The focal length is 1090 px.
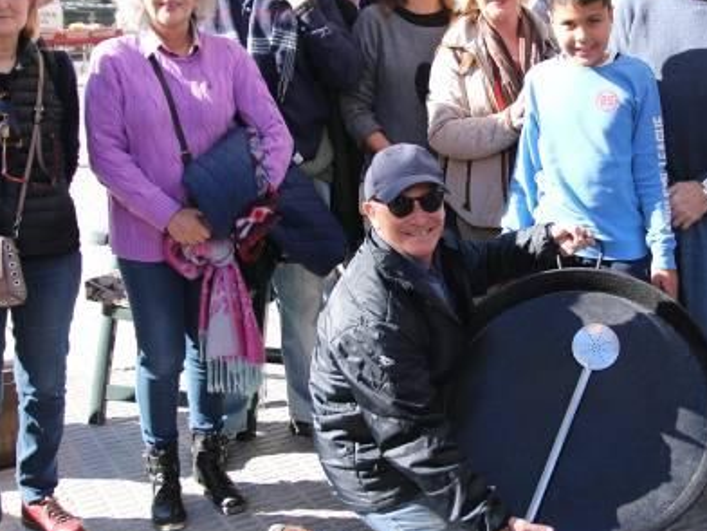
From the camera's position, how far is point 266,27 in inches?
147

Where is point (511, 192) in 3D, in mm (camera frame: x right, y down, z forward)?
(505, -234, 3444)

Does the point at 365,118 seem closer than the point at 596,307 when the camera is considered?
No

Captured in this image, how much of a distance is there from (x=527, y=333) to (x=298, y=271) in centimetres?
128

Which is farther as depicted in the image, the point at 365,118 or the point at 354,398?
the point at 365,118

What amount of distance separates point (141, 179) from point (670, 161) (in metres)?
1.63

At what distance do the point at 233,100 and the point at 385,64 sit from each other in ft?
2.00

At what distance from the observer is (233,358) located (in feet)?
11.8

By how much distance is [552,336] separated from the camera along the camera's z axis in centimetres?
298

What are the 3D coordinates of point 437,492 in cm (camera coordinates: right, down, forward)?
(21, 58, 276)

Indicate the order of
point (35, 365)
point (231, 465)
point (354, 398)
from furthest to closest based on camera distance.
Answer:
point (231, 465), point (35, 365), point (354, 398)

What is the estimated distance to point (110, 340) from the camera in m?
4.47

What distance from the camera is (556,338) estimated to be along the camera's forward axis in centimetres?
297

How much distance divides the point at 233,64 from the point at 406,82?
25.2 inches

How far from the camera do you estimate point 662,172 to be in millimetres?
3150

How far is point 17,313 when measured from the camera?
3427 millimetres

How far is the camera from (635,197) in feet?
10.5

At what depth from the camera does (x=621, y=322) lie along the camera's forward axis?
2.96 m

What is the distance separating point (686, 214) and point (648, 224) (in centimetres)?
12

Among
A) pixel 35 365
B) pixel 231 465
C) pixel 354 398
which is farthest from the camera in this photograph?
pixel 231 465

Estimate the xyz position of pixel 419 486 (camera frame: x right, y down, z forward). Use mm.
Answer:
(173, 576, 2834)

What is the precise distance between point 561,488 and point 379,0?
1.92 metres

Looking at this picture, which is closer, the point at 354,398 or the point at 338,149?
the point at 354,398
